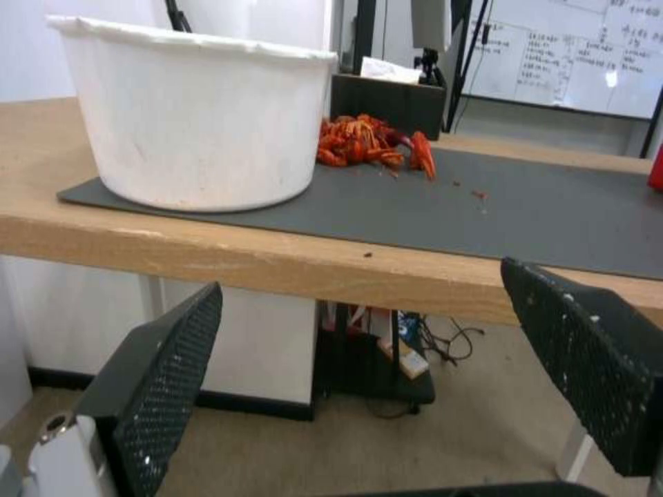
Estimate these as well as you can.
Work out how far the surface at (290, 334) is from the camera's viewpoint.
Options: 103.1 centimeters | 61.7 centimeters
103.1 centimeters
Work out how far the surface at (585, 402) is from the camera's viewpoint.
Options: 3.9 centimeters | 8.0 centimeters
8.0 centimeters
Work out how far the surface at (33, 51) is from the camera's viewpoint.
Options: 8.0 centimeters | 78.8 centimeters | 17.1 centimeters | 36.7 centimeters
78.8 centimeters
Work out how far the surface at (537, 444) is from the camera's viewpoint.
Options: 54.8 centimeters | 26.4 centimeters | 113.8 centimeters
113.8 centimeters
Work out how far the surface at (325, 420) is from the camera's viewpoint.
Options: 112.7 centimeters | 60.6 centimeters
112.7 centimeters
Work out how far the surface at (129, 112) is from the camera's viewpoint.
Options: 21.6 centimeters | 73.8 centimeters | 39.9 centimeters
21.6 centimeters
